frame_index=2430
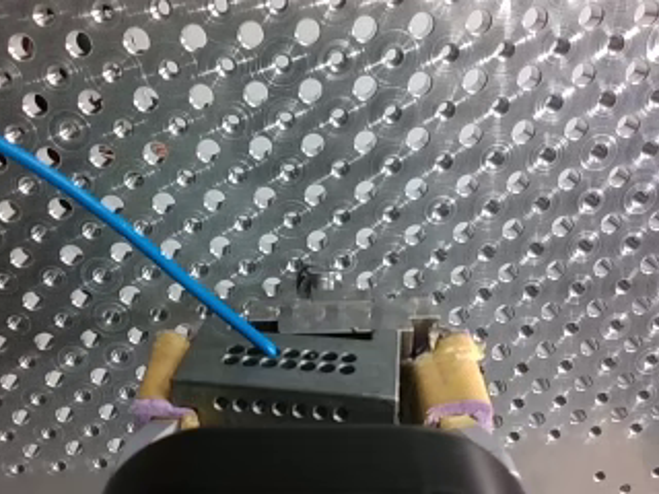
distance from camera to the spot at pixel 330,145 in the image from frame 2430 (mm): 237
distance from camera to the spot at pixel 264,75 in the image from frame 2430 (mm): 223
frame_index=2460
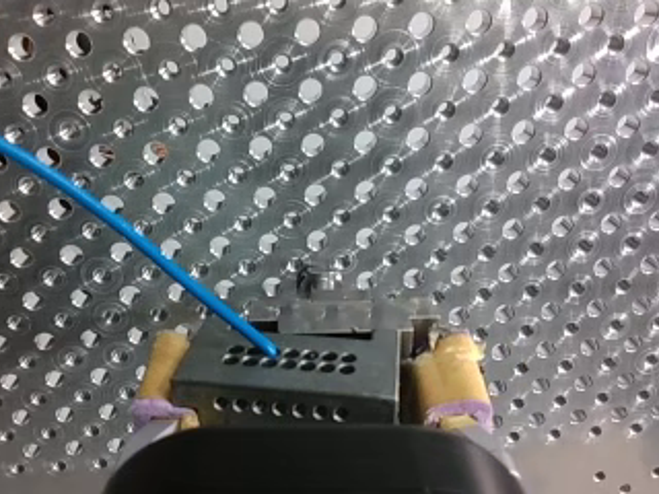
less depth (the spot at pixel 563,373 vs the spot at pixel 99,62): spot at pixel 99,62
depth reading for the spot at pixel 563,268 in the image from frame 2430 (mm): 266
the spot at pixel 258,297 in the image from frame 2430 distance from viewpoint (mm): 258
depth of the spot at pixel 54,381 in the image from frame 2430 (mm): 270
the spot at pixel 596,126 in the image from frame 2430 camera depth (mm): 242
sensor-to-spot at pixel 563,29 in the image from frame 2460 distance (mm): 226
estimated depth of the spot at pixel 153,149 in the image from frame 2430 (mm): 231
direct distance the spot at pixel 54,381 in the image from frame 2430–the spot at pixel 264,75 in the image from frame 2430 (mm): 163
